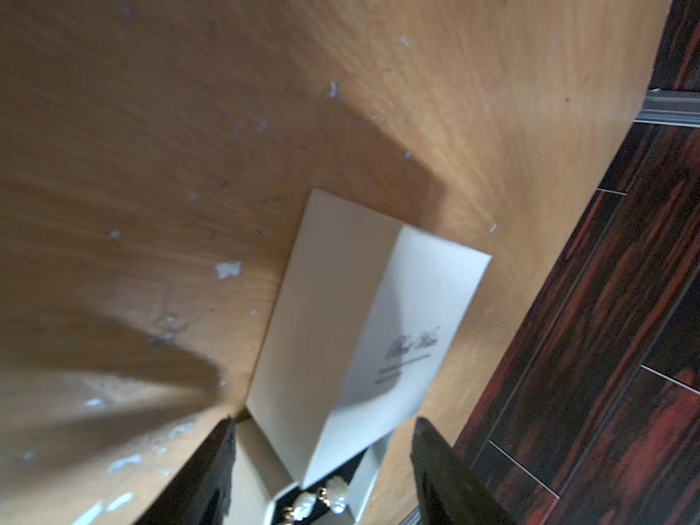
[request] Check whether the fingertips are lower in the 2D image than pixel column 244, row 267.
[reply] yes
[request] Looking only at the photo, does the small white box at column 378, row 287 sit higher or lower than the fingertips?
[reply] higher
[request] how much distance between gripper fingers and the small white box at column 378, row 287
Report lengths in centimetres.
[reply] 5.2 centimeters
